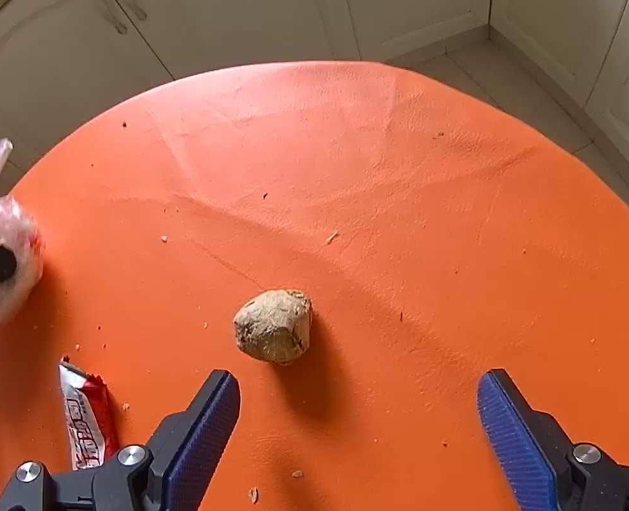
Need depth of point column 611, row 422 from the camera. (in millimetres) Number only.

98

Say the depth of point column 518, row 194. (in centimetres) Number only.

13.5

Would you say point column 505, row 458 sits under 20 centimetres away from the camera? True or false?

true

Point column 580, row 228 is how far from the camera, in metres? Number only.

0.124

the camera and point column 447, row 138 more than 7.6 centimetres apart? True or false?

true

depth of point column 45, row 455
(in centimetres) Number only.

15.2

